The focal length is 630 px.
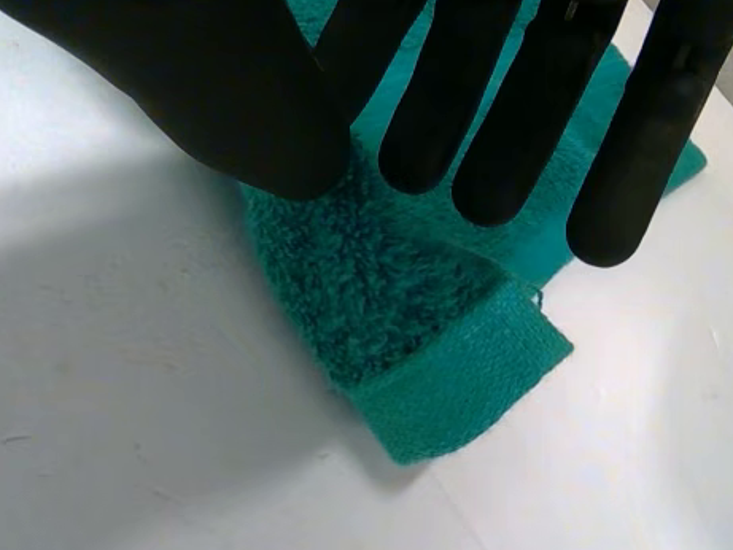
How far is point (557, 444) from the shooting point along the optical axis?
0.177 metres

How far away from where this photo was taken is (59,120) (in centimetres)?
14.1

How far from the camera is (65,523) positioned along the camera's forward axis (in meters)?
0.112

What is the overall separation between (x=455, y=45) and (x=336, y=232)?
0.048 meters

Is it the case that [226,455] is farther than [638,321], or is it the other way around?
[638,321]

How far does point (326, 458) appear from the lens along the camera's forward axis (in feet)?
0.456

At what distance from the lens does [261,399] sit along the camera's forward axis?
0.450ft

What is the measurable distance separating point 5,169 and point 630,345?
19.7 centimetres

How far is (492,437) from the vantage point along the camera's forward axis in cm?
16.5

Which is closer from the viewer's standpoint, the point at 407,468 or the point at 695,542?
the point at 407,468

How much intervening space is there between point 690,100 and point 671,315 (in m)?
0.162

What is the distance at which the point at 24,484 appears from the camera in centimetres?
11.2

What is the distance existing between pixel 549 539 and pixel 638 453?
0.171 ft

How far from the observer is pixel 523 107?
0.125m

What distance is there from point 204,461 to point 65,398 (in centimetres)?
2.8

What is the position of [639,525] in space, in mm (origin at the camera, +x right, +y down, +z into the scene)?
(80, 73, 180)

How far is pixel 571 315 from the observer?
211 millimetres

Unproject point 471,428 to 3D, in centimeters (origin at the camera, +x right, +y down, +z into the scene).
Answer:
(2.4, 3.4, 14.1)

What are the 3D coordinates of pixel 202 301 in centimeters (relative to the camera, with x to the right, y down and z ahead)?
(-3.5, 0.6, 13.9)

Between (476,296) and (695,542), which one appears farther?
(695,542)

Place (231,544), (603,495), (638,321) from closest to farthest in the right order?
1. (231,544)
2. (603,495)
3. (638,321)

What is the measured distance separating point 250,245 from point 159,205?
0.072ft

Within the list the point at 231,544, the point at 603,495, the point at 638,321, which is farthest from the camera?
the point at 638,321
